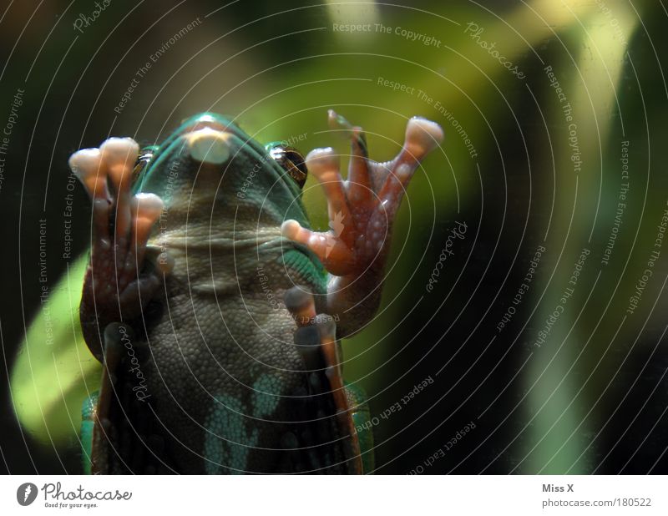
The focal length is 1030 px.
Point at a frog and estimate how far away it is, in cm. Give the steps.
Pixel: (232, 298)
Endpoints: (179, 473), (330, 110)
Span in pixels = sqrt((330 - 179)^2 + (473 - 110)^2) = 393 px
True span: about 5.6 cm
Depth = focal length * true span / span in pixels = 1030 * 5.6 / 393 = 14.7 cm
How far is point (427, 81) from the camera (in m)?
0.153
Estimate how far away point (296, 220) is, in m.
0.149
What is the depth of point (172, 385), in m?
0.146
